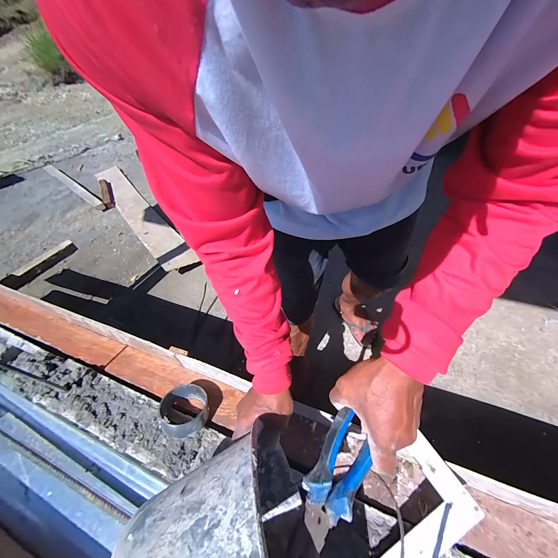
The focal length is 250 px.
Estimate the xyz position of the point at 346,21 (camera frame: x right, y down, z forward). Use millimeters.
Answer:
(38, -146, 144)

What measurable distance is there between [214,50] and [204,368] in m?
0.510

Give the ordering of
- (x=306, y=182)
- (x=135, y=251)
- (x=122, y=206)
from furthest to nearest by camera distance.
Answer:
(x=122, y=206), (x=135, y=251), (x=306, y=182)

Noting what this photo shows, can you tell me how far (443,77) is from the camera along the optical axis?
6.53 inches

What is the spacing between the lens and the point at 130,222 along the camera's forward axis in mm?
1805

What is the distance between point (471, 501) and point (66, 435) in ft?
2.297

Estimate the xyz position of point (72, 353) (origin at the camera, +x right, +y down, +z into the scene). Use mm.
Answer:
(-506, 184, 626)

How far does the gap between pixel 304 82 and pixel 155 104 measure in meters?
0.107

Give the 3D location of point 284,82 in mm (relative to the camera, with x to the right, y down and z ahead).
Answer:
(4, -133, 172)

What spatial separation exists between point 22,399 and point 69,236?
1.520m

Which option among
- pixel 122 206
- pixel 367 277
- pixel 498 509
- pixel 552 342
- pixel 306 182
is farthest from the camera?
pixel 122 206

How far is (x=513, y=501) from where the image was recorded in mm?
390

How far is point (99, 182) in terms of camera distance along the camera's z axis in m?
2.173

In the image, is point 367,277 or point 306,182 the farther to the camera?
point 367,277

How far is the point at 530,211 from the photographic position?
23.6 cm

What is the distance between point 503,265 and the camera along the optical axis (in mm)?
249

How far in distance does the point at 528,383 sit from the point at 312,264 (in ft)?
2.987

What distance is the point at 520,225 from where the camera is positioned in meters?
0.242

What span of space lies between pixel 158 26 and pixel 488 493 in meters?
0.694

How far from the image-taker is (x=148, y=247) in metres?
1.495

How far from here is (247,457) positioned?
270 mm

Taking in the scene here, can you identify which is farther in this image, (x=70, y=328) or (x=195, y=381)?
(x=70, y=328)
